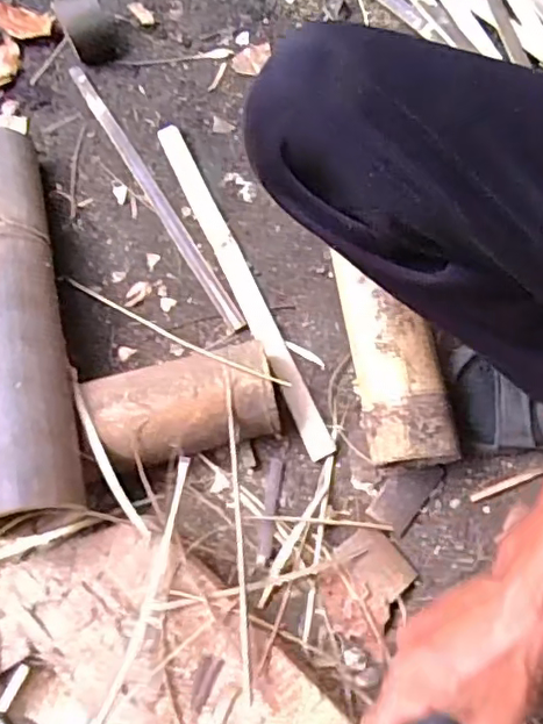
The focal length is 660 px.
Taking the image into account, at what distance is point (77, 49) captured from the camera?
29.81 inches

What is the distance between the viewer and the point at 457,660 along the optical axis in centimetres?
38.9

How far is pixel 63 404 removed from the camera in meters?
0.56

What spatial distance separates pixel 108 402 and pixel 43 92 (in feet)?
1.36

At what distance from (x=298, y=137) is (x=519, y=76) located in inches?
6.06

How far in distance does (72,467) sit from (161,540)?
91 millimetres

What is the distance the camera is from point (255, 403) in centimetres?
57.7

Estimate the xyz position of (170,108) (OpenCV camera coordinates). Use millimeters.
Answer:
(-114, -301, 743)

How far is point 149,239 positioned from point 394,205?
1.297 ft

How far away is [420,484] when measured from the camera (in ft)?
2.03

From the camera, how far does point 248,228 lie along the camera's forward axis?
693 mm

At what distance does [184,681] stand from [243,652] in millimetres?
46

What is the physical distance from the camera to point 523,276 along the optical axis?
38.5 cm

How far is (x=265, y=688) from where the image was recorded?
1.727ft

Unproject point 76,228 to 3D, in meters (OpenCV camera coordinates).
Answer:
(-0.203, -0.150, 0.708)

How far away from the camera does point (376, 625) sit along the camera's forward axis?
57.9 cm

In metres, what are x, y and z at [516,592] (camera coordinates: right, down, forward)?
(0.138, 0.121, 0.377)
